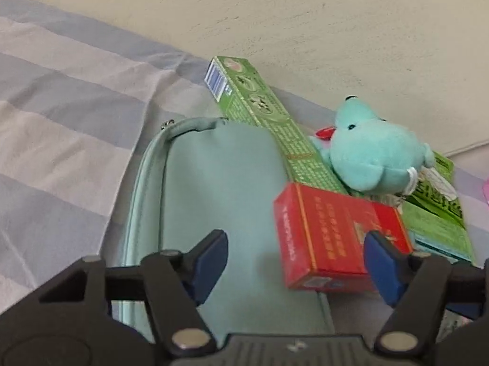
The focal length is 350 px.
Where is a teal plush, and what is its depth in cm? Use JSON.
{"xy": [370, 154], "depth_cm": 23.4}
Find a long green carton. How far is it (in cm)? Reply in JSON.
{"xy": [266, 107], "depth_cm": 29.7}
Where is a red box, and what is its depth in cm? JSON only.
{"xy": [337, 234], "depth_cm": 18.7}
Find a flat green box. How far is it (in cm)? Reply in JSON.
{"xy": [438, 225], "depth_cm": 28.4}
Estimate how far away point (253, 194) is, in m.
0.214
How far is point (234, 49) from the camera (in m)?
0.374
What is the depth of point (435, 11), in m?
0.338
